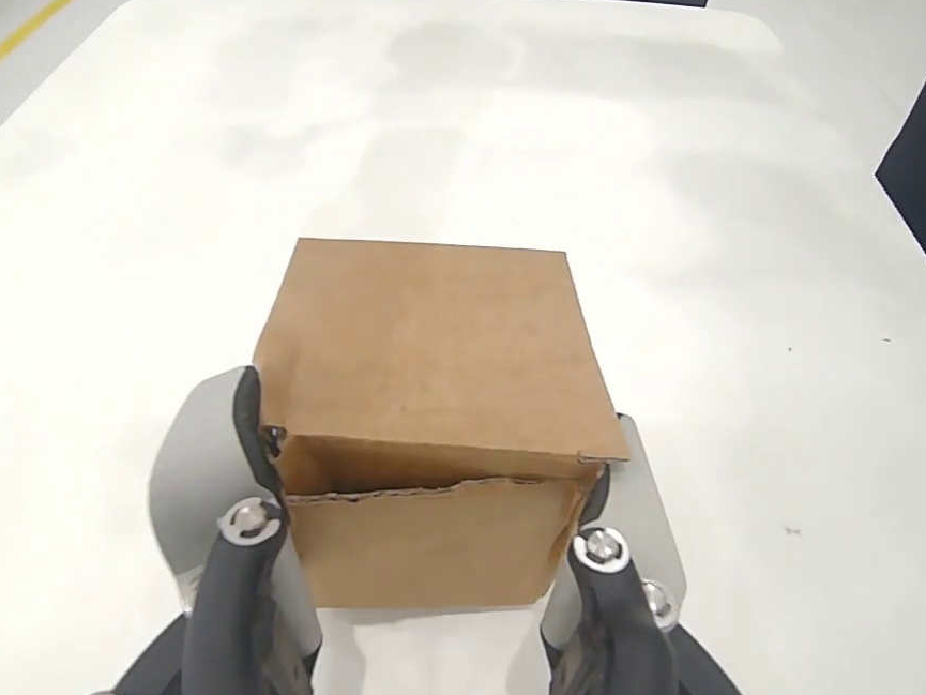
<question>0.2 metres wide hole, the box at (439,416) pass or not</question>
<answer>Yes.</answer>
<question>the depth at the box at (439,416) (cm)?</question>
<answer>About 11 centimetres.</answer>
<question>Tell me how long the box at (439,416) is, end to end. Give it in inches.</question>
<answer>About 4 inches.</answer>
